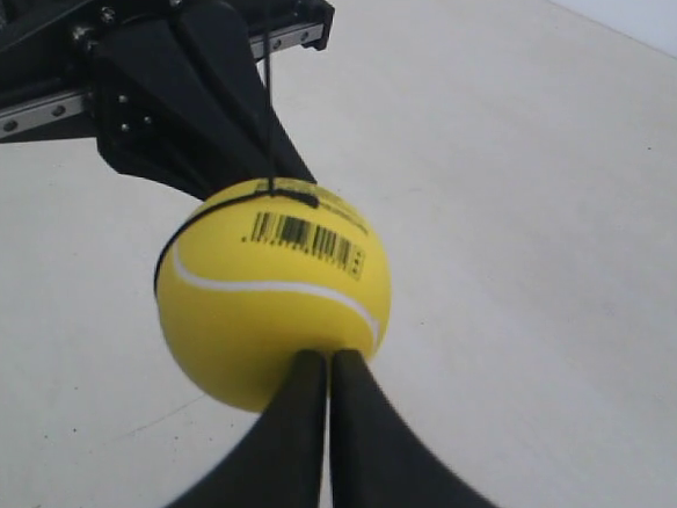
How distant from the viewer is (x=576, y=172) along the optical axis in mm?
442

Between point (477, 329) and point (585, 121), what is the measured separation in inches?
9.95

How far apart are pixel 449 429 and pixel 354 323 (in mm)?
203

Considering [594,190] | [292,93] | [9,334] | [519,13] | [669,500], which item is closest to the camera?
[669,500]

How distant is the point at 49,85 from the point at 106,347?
20.7cm

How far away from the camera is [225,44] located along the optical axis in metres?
0.160

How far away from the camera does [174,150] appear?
170 mm

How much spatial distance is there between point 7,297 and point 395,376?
9.71 inches

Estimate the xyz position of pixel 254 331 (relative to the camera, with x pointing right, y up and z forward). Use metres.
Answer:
(-0.016, -0.015, 0.112)

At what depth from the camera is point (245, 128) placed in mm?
153

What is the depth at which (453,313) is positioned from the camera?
13.72 inches

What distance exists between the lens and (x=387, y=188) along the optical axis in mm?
429

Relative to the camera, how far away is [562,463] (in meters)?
0.286

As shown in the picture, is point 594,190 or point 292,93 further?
point 292,93

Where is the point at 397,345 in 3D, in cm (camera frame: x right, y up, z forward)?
(3.4, -5.3, 33.3)

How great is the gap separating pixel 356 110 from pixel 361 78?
0.187ft

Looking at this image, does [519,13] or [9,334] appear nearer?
[9,334]

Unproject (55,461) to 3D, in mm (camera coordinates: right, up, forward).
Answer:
(-141, -103, 289)

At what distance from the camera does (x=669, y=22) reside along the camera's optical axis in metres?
0.524

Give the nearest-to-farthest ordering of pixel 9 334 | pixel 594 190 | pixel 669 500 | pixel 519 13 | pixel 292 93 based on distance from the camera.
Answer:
pixel 669 500, pixel 9 334, pixel 594 190, pixel 292 93, pixel 519 13

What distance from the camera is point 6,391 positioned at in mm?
316

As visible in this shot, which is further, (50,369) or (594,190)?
(594,190)

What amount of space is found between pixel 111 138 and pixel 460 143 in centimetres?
35.0
